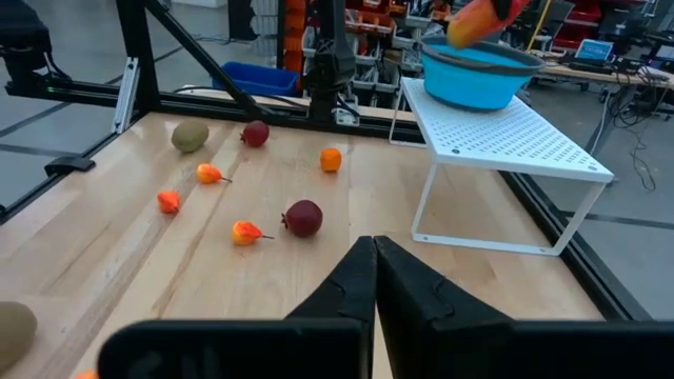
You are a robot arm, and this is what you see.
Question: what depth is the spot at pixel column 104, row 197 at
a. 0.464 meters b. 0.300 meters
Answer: a

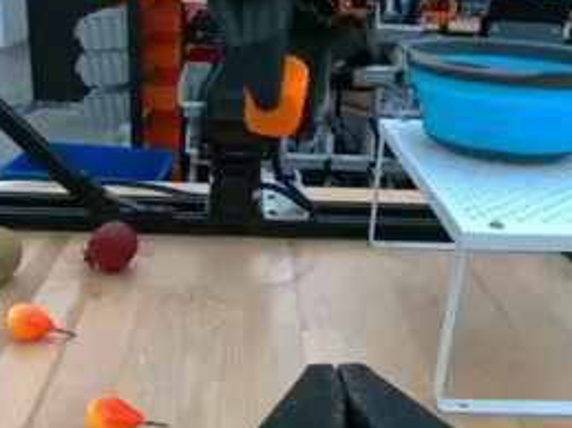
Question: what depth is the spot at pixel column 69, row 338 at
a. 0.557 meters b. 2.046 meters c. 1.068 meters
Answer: a

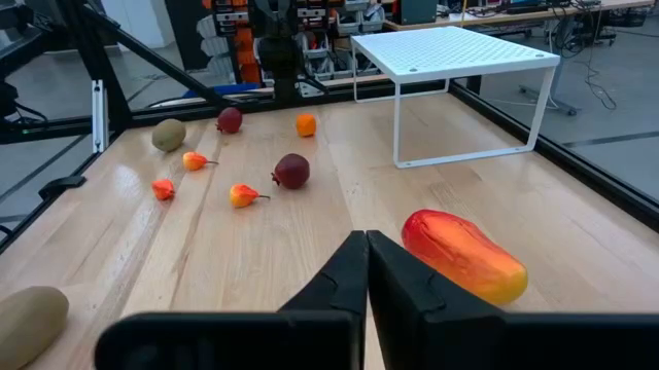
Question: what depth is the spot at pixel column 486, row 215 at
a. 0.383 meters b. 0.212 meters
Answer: a

